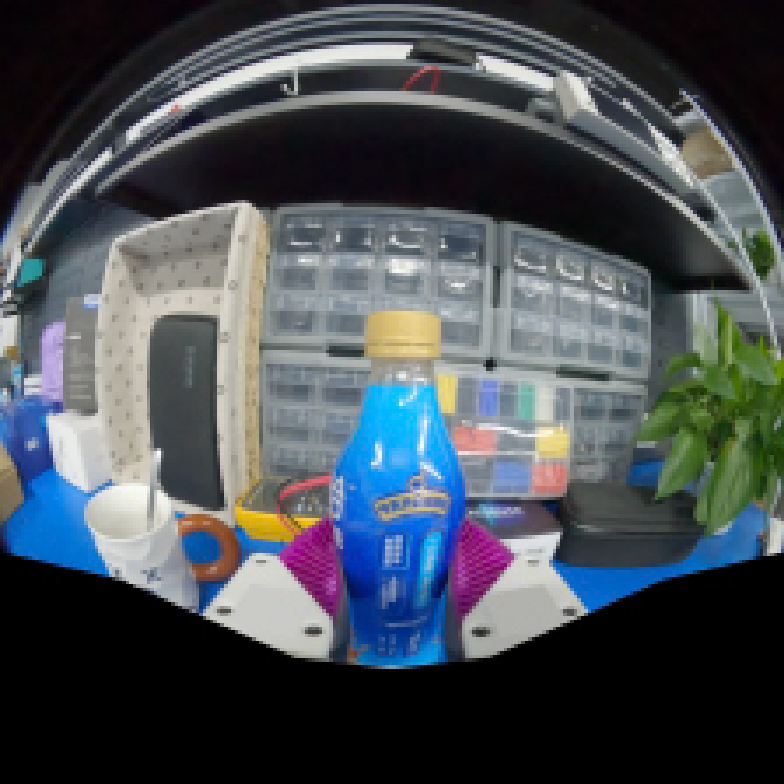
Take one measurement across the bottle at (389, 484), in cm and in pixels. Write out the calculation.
Real span ~ 4.5 cm
Endpoints: (334, 484), (463, 484)
Apparent span = 463 - 334 = 129 px
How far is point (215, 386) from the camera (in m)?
0.265
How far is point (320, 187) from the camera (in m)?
0.383
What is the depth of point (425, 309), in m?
0.348
